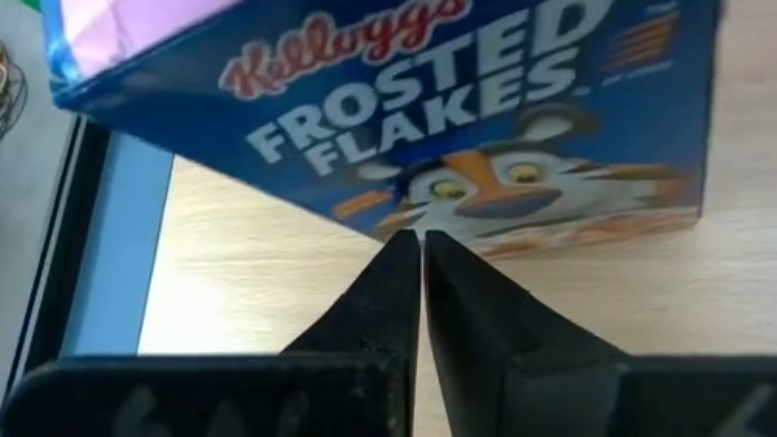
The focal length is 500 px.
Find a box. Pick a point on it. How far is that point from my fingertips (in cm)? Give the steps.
Where the fingertips would meet: pixel (421, 251), depth: about 11.0 cm
Box: pixel (413, 50), depth: about 5.6 cm
Ahead = object depth - fingertip depth = 5.6 - 11.0 = -5.4 cm
Right of the fingertips: about -0.6 cm
Down from the fingertips: about -3.2 cm
Straight-line distance = sqrt(ahead^2 + right^2 + down^2) = sqrt((-5.4)^2 + (-0.6)^2 + (-3.2)^2) = 6.3 cm
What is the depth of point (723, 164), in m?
0.131
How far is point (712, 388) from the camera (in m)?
0.035
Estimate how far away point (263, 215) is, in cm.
20.0
